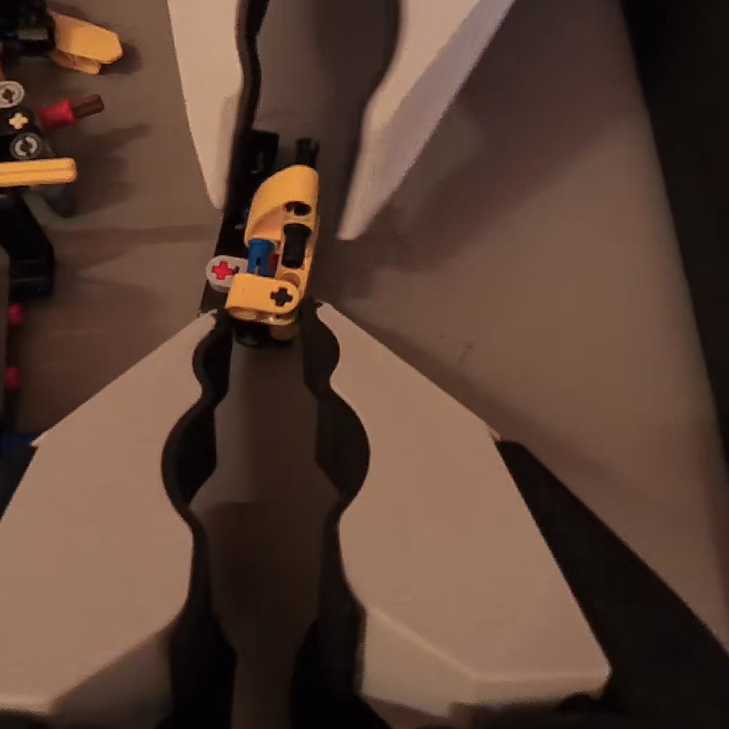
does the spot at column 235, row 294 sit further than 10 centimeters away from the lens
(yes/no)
yes
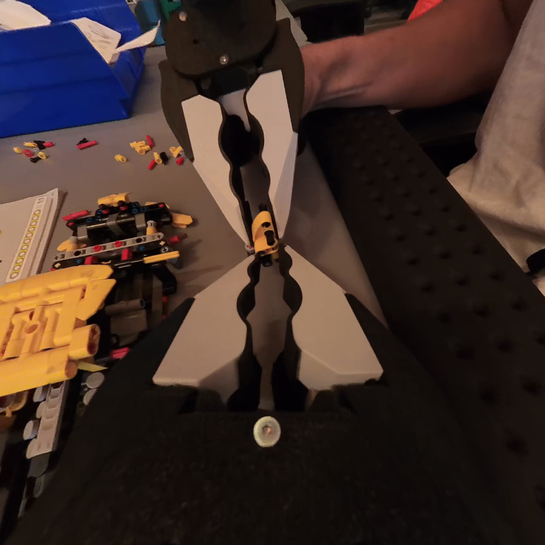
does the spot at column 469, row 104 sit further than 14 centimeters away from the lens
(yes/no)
yes
